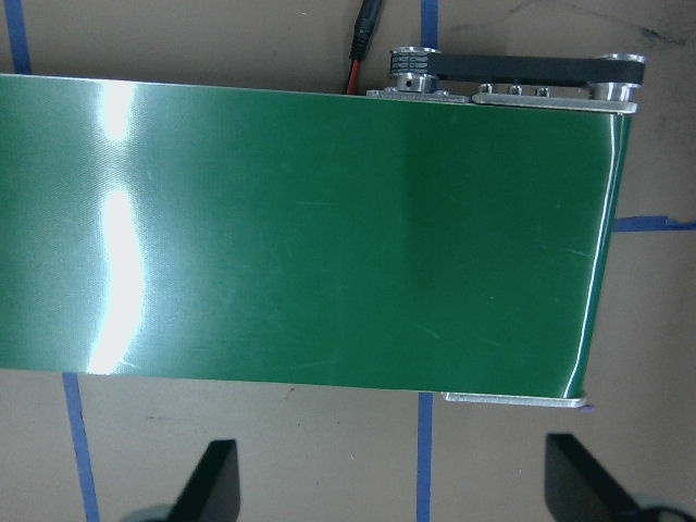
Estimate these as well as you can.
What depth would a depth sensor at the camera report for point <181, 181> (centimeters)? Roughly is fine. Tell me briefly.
25 cm from the camera.

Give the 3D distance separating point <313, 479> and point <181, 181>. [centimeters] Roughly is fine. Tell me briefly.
About 24 cm apart.

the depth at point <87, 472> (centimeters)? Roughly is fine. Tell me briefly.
Approximately 36 cm.

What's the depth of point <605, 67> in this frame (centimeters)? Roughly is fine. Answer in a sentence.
I'd estimate 24 cm.

